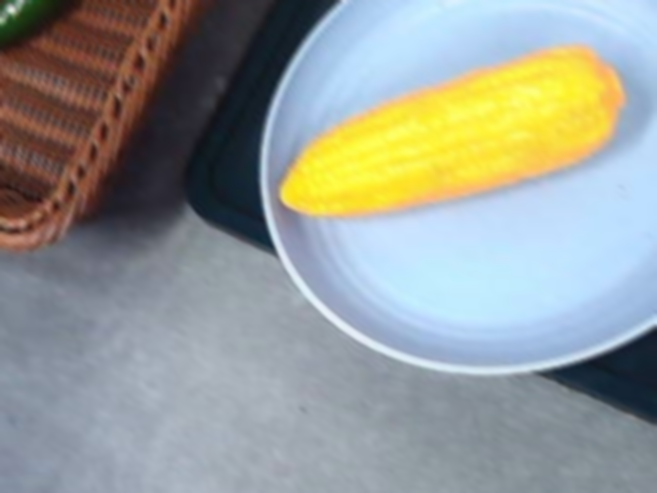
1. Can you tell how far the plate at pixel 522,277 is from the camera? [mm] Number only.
356
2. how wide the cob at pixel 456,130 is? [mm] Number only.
44
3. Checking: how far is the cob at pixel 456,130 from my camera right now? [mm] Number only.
335
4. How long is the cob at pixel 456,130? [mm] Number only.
137
